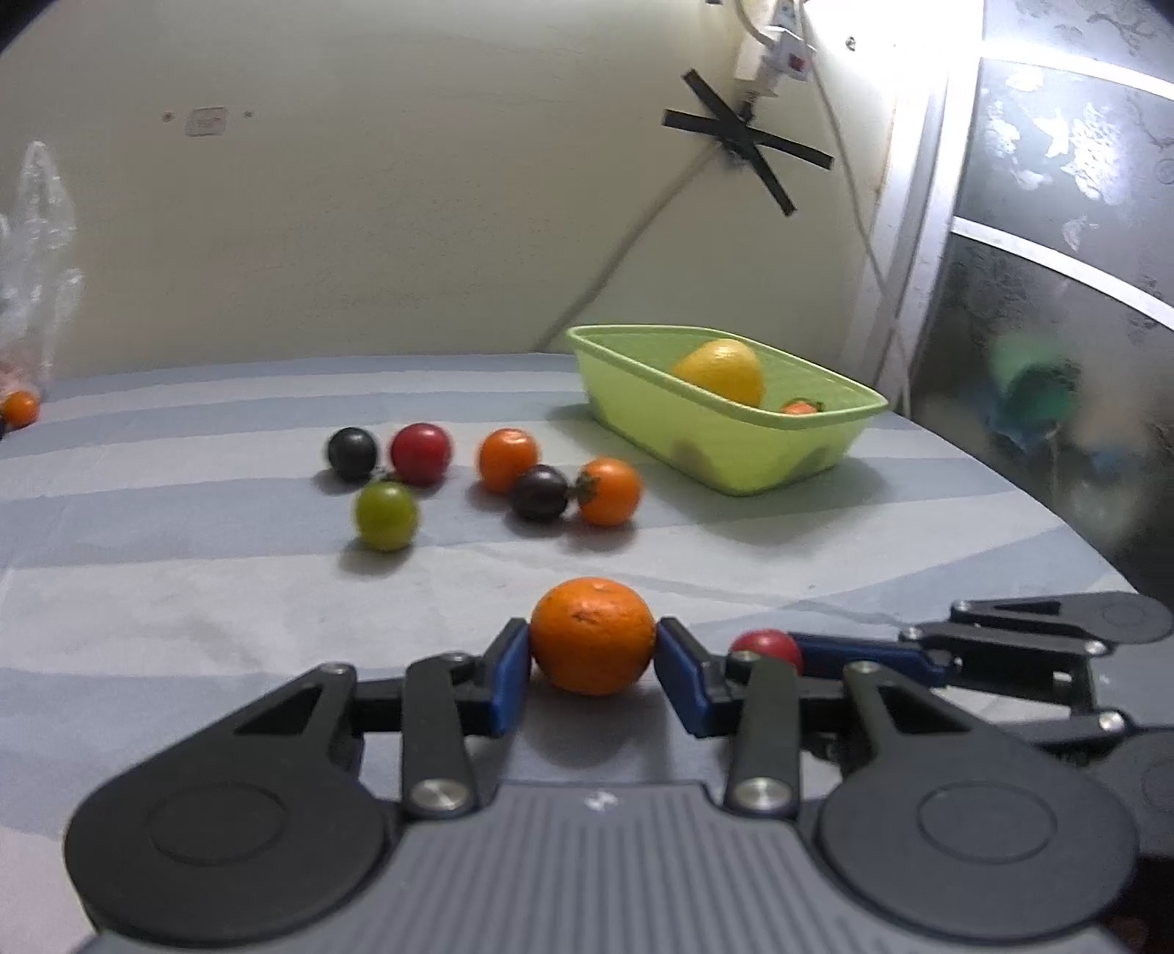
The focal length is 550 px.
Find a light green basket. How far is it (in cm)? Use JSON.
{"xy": [735, 448], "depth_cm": 26.1}
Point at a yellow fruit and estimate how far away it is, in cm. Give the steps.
Location: (723, 365)
Endpoints: (690, 353), (764, 382)
Size in pixels = √((764 - 690)² + (382 - 353)²) = 79 px
Physical size ≈ 4.7 cm
Depth = focal length · physical size / size in pixels = 550 · 4.7 / 79 = 32.7 cm
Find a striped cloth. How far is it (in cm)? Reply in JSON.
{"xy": [181, 561], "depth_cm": 16.7}
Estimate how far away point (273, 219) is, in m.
0.341
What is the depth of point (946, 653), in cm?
13.8
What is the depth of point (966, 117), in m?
0.437
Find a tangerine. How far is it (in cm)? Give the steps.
Location: (593, 634)
Endpoints: (530, 636), (655, 636)
Size in pixels = 655 - 530 = 125 px
Physical size ≈ 3.2 cm
Depth = focal length · physical size / size in pixels = 550 · 3.2 / 125 = 14.1 cm
